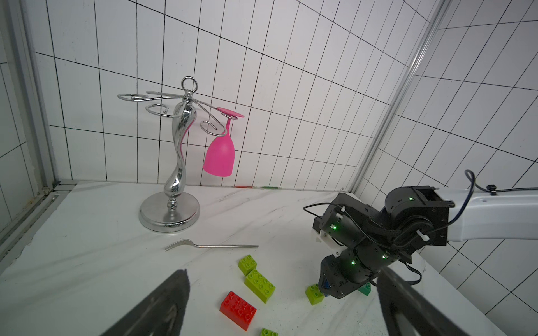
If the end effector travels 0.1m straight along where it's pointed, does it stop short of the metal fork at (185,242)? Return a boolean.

True

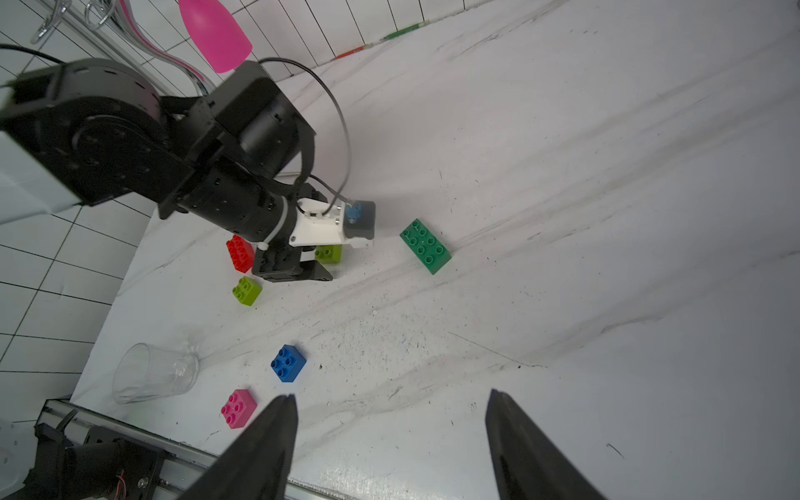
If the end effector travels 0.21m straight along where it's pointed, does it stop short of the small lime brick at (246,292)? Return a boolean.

True

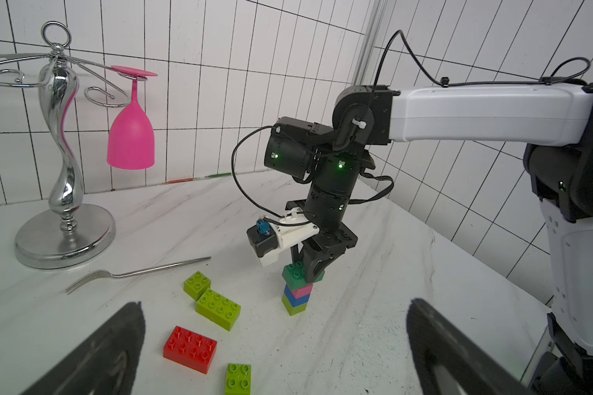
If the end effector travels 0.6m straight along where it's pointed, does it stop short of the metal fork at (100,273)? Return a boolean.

False

